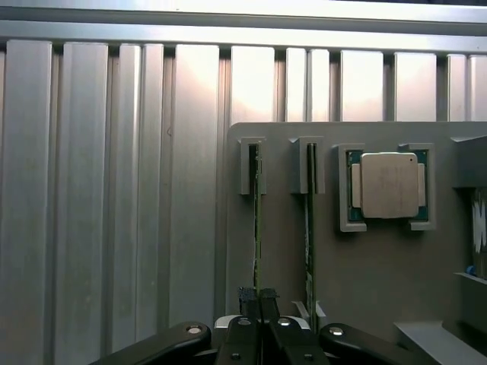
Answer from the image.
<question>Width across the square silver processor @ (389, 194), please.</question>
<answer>3.7 cm</answer>
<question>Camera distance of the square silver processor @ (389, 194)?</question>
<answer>19.3 cm</answer>
